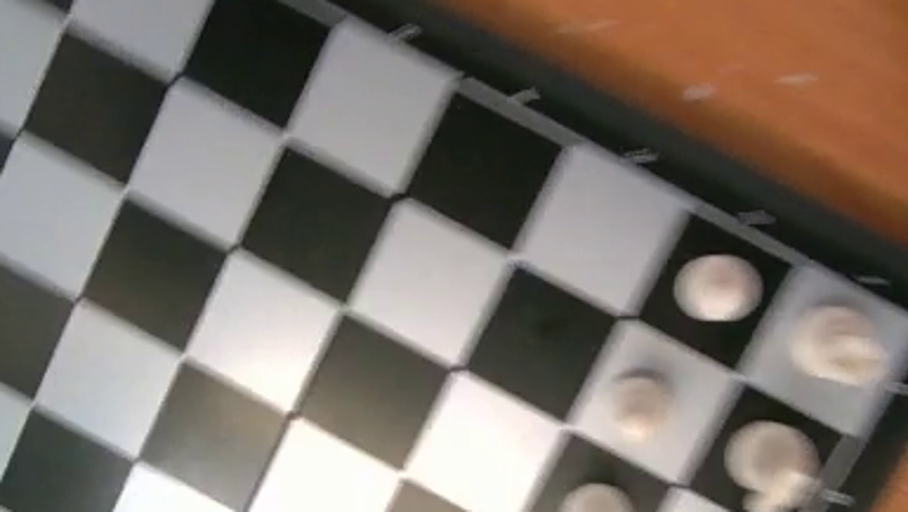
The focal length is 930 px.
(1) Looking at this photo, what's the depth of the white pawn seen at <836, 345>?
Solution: Approximately 0.224 meters.
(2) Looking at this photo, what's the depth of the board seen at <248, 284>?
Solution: Approximately 0.235 meters.
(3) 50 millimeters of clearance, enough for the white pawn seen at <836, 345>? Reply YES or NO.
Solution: YES
